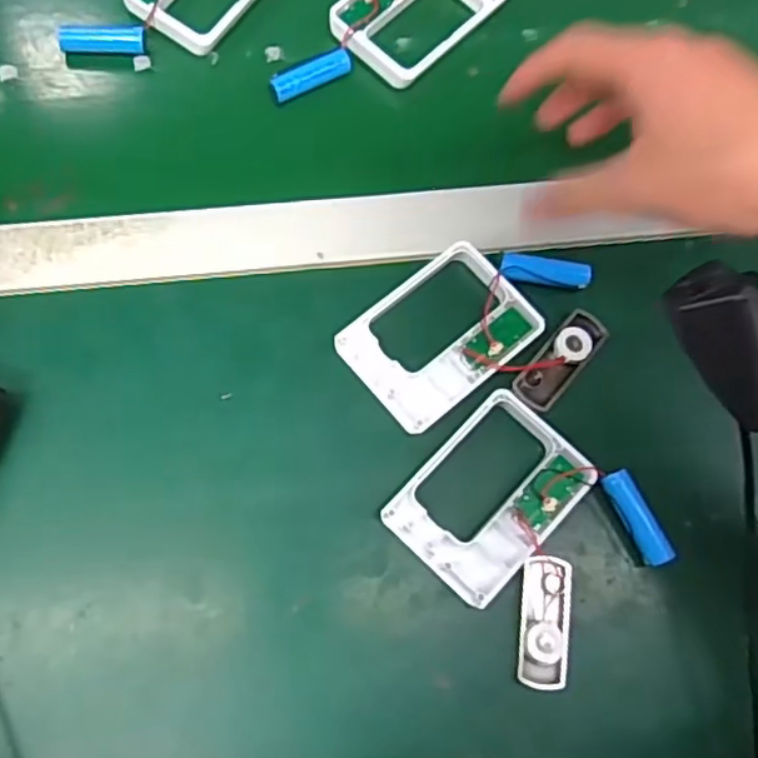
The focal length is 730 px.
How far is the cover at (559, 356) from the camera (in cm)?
39.1
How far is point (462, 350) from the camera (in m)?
0.384
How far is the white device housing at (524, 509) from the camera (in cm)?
37.1
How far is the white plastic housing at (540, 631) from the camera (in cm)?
36.0
